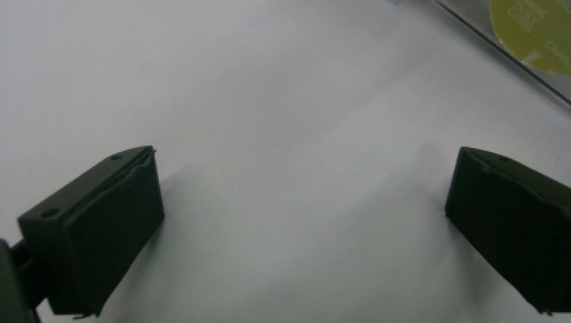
Distance of point (x=397, y=158) from the lens? Answer in millimetres. Answer in JSON.

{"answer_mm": 105}

Work out how far point (x=317, y=129) is from the camera's viewpoint. Answer in millimetres. Answer in JSON.

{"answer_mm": 109}

How far apart, point to point, are point (x=302, y=276) and point (x=397, y=158)? Answer in millimetres. Answer in JSON.

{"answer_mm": 53}

What's the z-distance of point (x=290, y=100) from the camera? Answer in millimetres. Answer in JSON.

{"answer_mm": 114}

ok so point (x=480, y=187) and point (x=167, y=179), which one is further away from the camera in this shot
Answer in JSON.

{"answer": "point (x=167, y=179)"}

what's the real distance point (x=480, y=187) to point (x=278, y=176)
Answer in millimetres. Answer in JSON.

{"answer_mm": 59}

Say the depth of point (x=278, y=176). Answer in millimetres. Answer in JSON.

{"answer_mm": 102}

